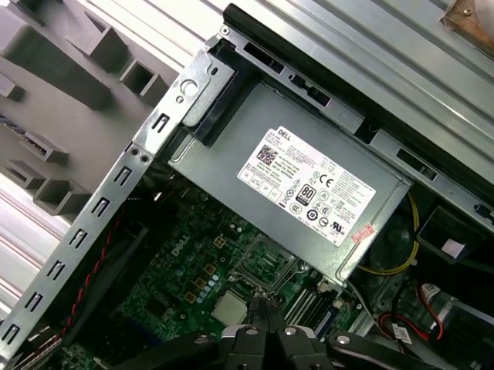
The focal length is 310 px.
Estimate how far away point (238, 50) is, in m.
0.184
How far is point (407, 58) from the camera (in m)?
0.355
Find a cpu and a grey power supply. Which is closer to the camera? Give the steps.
Cpu: at (230, 307), depth ≈ 32.4 cm
Grey power supply: at (309, 186), depth ≈ 19.1 cm
Compare the depths: 19.1 < 32.4
Closer: grey power supply
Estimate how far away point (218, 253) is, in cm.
33.0
